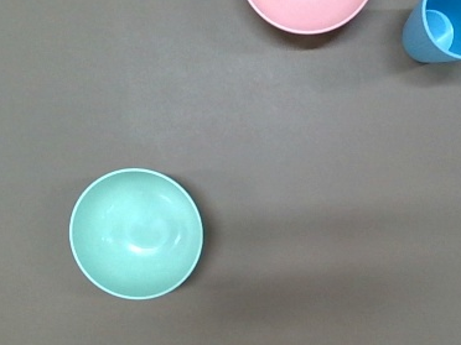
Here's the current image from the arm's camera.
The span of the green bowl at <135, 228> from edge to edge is 137 mm.
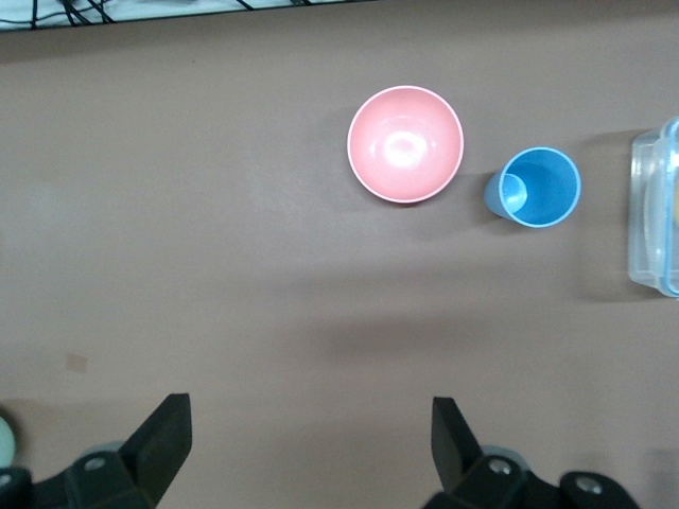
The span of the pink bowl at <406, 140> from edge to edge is 135 mm.
